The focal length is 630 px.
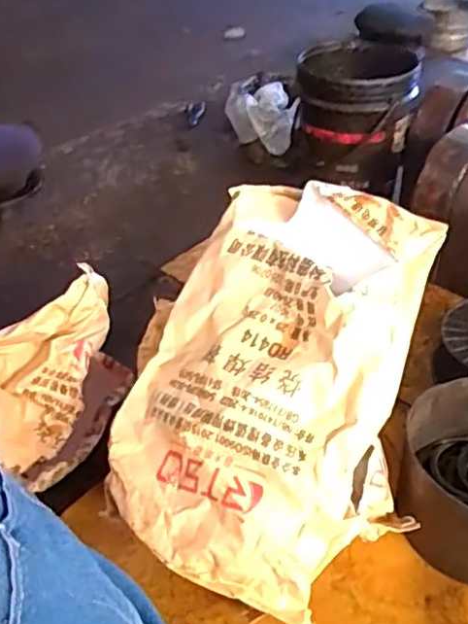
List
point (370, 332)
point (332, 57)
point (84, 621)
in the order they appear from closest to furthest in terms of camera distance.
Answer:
point (84, 621), point (370, 332), point (332, 57)

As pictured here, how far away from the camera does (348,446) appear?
774 millimetres

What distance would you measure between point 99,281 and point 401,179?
848 mm

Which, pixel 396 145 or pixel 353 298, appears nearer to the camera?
pixel 353 298

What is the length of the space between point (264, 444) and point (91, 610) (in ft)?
1.71

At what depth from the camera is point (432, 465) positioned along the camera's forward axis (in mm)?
924

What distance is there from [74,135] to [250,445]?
4.594ft

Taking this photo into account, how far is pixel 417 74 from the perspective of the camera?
4.409 ft

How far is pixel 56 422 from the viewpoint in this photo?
0.98 meters

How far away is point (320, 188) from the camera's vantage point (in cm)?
90.6

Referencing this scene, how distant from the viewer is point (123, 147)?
1.89m

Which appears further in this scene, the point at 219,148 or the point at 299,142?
the point at 219,148

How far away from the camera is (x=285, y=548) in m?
0.75

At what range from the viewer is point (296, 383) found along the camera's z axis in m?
0.79

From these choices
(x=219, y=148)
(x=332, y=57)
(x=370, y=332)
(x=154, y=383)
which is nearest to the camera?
(x=370, y=332)

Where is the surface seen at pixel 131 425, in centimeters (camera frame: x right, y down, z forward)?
(-14.2, 15.7, 86.7)

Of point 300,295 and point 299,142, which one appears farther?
point 299,142

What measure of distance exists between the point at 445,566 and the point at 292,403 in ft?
1.06

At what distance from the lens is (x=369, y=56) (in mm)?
1447

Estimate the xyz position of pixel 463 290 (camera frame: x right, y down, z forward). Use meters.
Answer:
(0.454, -0.042, 1.247)

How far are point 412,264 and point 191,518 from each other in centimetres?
43.4

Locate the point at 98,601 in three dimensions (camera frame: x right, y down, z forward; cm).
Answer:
(-5.9, 12.5, 26.5)

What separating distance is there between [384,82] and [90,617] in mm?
1260
